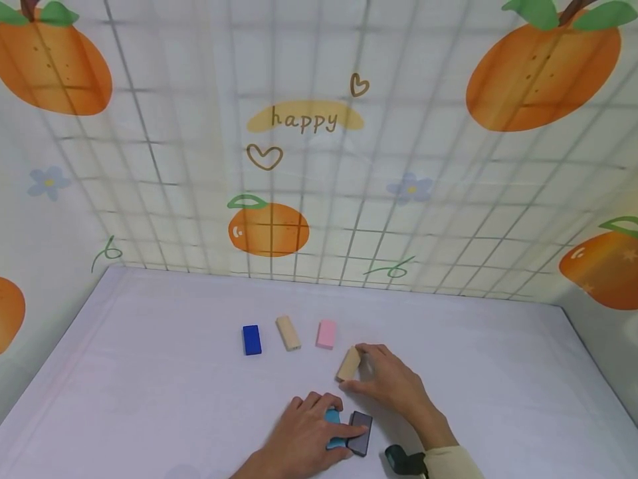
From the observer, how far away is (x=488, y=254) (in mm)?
672

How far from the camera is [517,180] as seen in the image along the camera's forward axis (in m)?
0.536

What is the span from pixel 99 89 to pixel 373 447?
27.39 inches

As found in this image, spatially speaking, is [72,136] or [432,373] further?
[432,373]

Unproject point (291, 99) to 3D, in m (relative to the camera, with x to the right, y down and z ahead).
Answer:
(-0.038, -0.209, 0.443)

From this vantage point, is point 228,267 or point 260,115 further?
point 228,267

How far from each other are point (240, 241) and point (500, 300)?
57.4 centimetres

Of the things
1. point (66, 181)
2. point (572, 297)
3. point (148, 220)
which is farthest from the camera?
point (572, 297)

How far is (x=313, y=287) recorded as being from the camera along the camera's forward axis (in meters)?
0.754

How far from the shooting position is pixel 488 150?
49.5 cm

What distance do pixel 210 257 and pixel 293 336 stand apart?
0.861 feet

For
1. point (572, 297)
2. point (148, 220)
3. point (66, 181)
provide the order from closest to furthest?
point (66, 181)
point (148, 220)
point (572, 297)

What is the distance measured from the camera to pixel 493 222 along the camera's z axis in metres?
0.605

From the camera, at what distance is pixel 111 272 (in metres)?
0.718

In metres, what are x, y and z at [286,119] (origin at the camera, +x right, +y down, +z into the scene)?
(-0.046, -0.185, 0.459)

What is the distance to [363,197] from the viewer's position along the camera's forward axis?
22.16 inches

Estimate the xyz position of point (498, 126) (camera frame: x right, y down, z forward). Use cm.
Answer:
(23.1, -16.4, 47.0)

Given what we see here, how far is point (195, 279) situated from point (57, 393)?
33.7 centimetres

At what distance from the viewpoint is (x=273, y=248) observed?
0.669 m

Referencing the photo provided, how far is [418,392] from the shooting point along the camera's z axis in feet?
1.646

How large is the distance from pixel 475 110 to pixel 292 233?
349 mm

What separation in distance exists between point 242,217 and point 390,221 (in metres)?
0.266

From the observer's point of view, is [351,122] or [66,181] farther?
[66,181]
